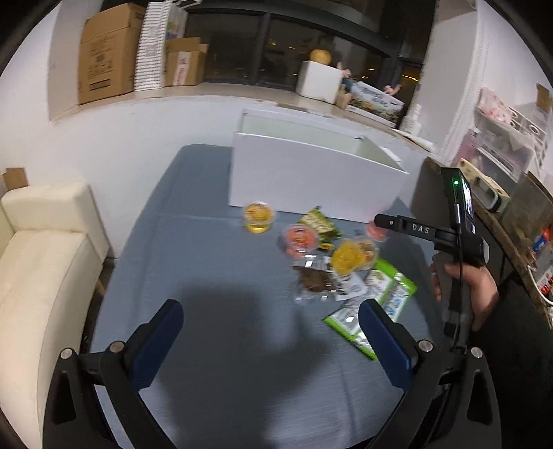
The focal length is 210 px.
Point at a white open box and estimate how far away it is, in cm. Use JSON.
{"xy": [311, 173], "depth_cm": 29.1}
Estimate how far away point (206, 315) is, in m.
0.196
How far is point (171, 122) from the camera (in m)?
0.457
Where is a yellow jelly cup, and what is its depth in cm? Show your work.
Pixel: (258, 217)
Opposite edges: (245, 220), (275, 215)
Span in pixels = √((275 - 245)² + (220 - 215)²) = 30 px
Actual span ≈ 4.1 cm
Depth = focal length × actual span / span in pixels = 210 × 4.1 / 30 = 28.7 cm
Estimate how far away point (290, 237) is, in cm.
25.9
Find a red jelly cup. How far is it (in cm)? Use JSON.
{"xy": [298, 239], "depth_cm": 26.0}
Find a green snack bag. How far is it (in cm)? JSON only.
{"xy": [320, 223], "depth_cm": 28.8}
